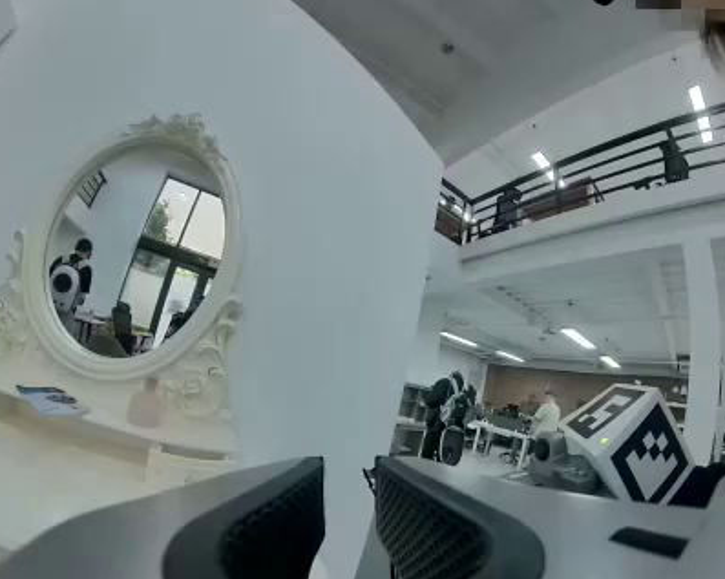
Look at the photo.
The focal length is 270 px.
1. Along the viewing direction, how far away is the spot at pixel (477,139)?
381 centimetres
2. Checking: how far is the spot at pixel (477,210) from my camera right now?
352 centimetres
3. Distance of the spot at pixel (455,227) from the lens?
342 centimetres
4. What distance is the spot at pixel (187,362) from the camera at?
58 centimetres
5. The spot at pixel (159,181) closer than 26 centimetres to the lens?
no
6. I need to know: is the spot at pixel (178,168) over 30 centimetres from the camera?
yes
